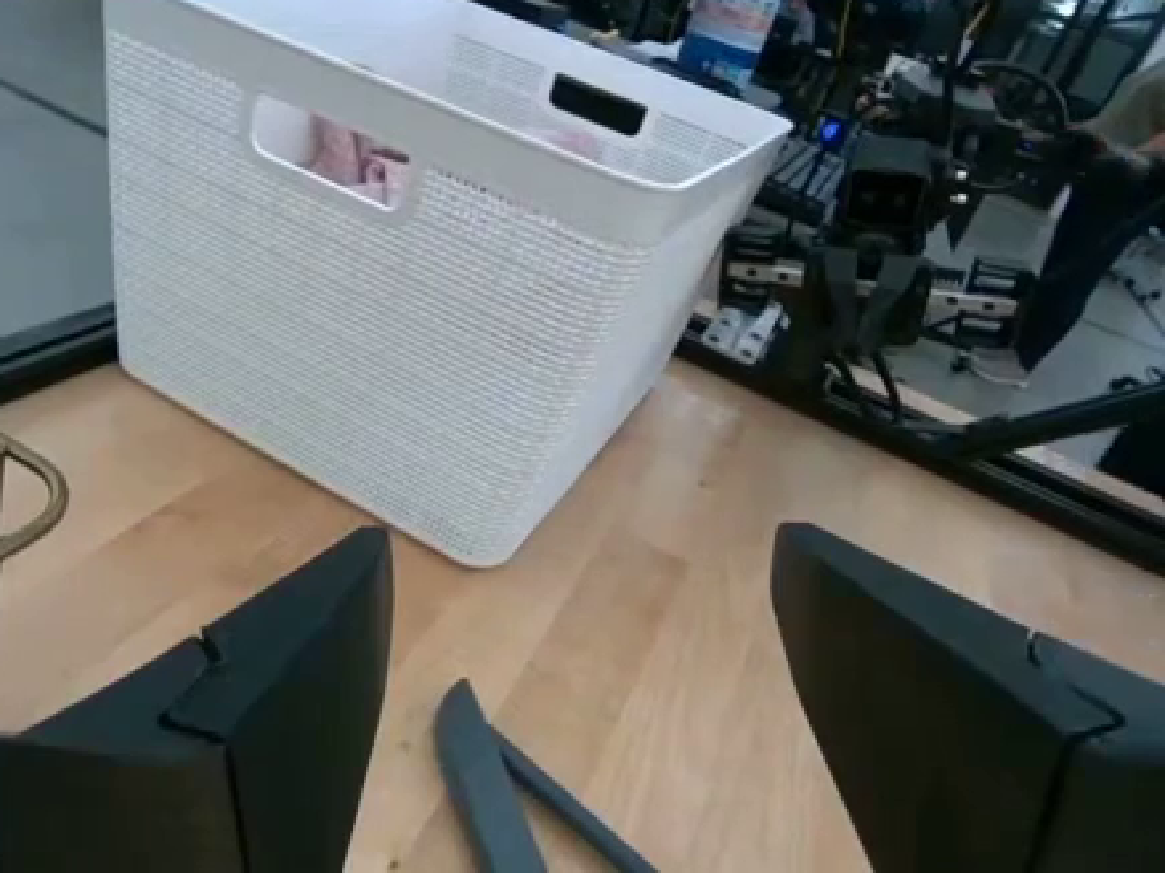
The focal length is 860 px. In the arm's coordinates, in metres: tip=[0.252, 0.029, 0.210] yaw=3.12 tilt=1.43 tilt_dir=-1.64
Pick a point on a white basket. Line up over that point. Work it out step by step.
White basket: pixel (423, 343)
Spot straight below the gripper: below the image
Gap right in the image ≈ -0.015 m
Gap up in the image ≈ 0.266 m
Image right, in the arm's axes = (cos(yaw), sin(yaw)) = (cos(3.12), sin(3.12)) = (-1.000, 0.022)
Image up, in the arm's axes = (-sin(yaw), cos(yaw)) = (-0.022, -1.000)
Move = gap right × image right + gap up × image up = -0.015 × (-1.000, 0.022) + 0.266 × (-0.022, -1.000) = (0.009, -0.266) m
Target = tip + move = (0.252, 0.029) + (0.009, -0.266) = (0.261, -0.237) m
Length of the move = √(0.009² + (-0.266)²) = 0.266 m
Lined up before moving (within 0.02 m)? 0.266 ≥ 0.02, so no
